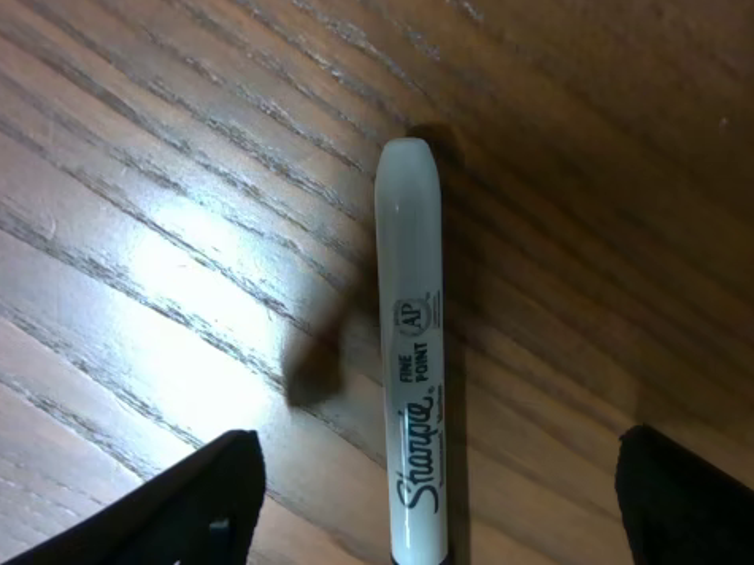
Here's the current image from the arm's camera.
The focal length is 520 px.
remaining end effector advance to the white marker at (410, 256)? Use a full sentence.
For the fingertips to be even with the white marker, the arm must advance 0.4 inches.
how much to move the arm left or right and up or down so it lines up with the white marker
Use a full sentence.
In its own frame, the gripper should go toward the white marker by 0.2 inches left and 1.5 inches up.
